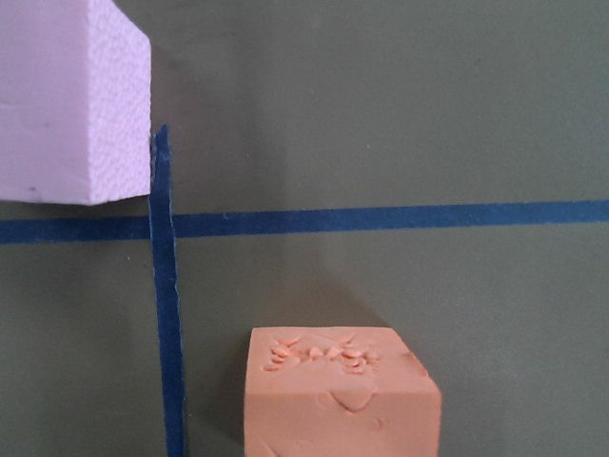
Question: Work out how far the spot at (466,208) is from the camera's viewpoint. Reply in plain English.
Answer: In camera coordinates, the spot at (466,208) has a depth of 0.192 meters.

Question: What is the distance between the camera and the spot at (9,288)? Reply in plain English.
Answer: Seen from the camera, the spot at (9,288) lies at a depth of 0.181 meters.

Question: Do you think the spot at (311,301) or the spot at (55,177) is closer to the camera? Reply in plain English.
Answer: Of the spot at (311,301) and the spot at (55,177), the camera is closer to the spot at (55,177).

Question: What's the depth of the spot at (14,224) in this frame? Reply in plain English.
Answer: From the lens, the spot at (14,224) is about 0.178 meters away.

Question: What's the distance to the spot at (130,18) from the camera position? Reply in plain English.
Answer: Along the camera's viewing axis, the spot at (130,18) is 0.171 meters out.

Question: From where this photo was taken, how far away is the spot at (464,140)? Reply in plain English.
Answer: The distance between the camera and the spot at (464,140) comes out to 0.188 meters.

